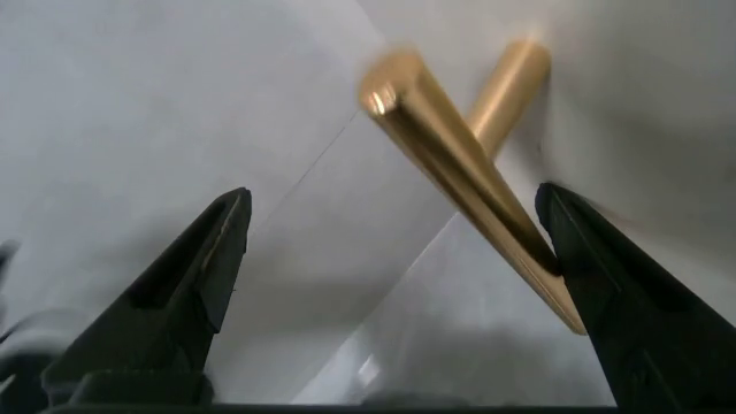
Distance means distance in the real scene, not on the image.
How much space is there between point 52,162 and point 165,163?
0.406 ft

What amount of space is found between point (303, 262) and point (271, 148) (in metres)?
0.25

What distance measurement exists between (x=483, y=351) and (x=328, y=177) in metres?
0.45

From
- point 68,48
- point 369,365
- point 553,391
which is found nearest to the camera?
point 68,48

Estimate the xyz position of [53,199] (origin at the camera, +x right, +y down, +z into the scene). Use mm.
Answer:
(-403, -7, 482)

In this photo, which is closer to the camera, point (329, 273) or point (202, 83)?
point (202, 83)

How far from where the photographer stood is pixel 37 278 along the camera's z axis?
0.52 metres

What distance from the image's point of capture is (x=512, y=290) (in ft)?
2.42

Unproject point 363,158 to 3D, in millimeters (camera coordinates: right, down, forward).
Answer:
(-4, -83, 664)

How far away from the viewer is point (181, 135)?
51.2cm

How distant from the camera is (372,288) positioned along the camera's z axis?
851 mm

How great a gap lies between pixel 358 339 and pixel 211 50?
0.70m

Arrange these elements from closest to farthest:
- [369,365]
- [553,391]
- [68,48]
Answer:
[68,48] → [553,391] → [369,365]

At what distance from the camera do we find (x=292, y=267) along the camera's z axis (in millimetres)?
718

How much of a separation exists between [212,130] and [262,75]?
0.344 feet

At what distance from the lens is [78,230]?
51.5 centimetres

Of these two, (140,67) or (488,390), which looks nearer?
(140,67)

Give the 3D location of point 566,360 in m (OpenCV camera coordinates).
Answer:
(0.340, 0.264, 0.635)

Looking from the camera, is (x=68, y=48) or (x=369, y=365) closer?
(x=68, y=48)

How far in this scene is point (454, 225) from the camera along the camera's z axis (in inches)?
33.95

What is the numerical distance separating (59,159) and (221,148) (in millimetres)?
191

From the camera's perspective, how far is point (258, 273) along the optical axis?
0.69 m

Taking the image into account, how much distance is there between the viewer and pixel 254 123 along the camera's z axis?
54.9 centimetres
